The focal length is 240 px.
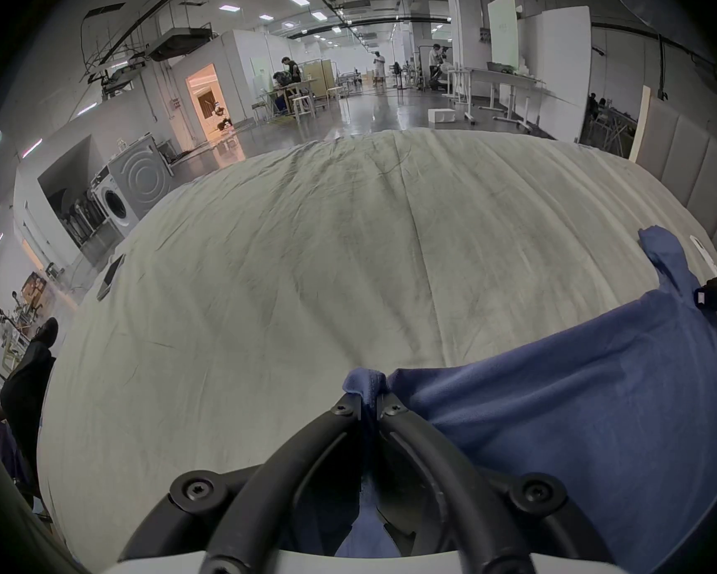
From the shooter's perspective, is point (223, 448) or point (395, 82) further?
point (395, 82)

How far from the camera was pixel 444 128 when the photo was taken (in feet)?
6.91

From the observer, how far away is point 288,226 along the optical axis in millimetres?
310

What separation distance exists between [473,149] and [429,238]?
34.5cm

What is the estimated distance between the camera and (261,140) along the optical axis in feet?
10.61

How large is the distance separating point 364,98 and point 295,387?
19.487 feet

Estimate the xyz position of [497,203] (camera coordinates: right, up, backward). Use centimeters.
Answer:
(19.1, 11.6, -27.7)

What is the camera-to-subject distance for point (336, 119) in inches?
124.54

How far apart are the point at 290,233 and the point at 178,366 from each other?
20.9cm

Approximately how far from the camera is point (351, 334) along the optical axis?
0.622ft

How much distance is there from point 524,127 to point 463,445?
363.8 centimetres

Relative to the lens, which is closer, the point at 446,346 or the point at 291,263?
the point at 446,346

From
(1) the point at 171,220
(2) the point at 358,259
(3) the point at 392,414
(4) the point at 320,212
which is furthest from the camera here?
(1) the point at 171,220

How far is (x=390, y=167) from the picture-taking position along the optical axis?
38.9 cm

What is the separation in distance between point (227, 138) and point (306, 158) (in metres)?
5.77

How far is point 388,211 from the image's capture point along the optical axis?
0.29 m

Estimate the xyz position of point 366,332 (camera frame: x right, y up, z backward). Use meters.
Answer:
(0.006, -0.037, -0.188)

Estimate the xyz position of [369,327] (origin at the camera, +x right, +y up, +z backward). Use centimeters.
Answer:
(0.9, -3.3, -19.1)

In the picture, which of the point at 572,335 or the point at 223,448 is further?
the point at 223,448

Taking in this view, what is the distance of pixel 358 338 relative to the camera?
18.6cm

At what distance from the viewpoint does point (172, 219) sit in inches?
18.35

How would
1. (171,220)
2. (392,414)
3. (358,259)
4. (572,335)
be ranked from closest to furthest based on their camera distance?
(392,414) → (572,335) → (358,259) → (171,220)

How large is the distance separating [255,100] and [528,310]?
708.1 centimetres
